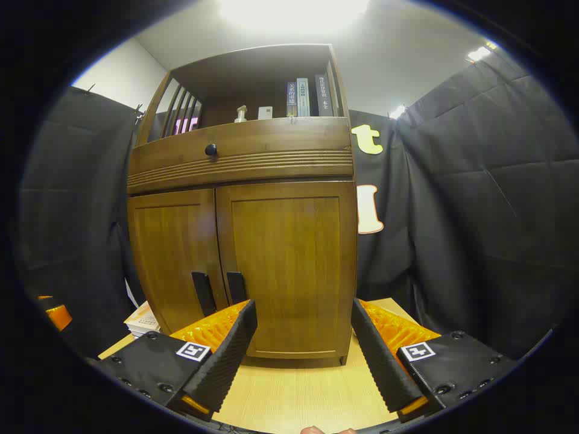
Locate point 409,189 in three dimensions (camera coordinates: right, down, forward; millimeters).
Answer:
(735, -198, 1017)

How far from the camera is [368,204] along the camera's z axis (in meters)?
1.06

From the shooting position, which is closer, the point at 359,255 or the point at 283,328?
the point at 283,328

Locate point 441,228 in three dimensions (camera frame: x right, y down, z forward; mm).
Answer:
(764, 59, 762)

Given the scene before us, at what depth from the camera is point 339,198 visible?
350 mm

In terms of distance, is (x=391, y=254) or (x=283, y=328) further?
(x=391, y=254)

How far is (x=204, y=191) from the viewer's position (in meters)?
0.37

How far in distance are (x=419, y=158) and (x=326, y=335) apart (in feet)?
3.62

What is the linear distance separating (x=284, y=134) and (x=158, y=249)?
1.353ft

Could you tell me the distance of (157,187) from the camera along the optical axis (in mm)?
373

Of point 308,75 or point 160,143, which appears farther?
point 308,75

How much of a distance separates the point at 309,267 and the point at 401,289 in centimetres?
101.3

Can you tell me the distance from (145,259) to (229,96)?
79.4 centimetres

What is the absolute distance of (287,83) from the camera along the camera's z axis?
504mm

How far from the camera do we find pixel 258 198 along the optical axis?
0.36m

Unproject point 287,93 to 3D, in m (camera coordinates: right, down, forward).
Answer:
(-0.017, -0.444, 0.500)

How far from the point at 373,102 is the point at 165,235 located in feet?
5.32

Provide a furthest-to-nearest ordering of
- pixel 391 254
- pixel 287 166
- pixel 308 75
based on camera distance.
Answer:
pixel 391 254 → pixel 308 75 → pixel 287 166

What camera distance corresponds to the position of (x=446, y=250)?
0.71 m

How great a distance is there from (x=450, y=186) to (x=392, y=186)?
1.378 feet

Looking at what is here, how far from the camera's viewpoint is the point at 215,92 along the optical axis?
0.64m

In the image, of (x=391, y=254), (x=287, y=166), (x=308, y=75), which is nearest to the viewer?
(x=287, y=166)

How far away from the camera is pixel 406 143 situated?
1008 millimetres
